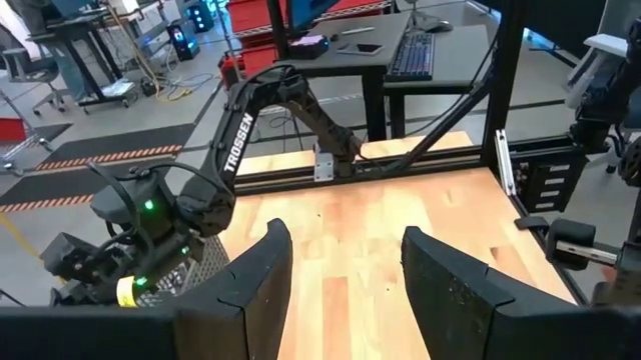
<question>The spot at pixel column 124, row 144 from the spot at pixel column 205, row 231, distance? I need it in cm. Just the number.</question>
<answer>308.6</answer>
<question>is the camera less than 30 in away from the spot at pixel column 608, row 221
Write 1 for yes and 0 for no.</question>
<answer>0</answer>
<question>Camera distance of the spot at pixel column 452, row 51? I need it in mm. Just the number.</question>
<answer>1242</answer>
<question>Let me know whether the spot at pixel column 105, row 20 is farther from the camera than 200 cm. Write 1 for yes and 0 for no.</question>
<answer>1</answer>
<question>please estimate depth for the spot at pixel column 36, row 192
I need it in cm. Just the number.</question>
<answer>257.6</answer>
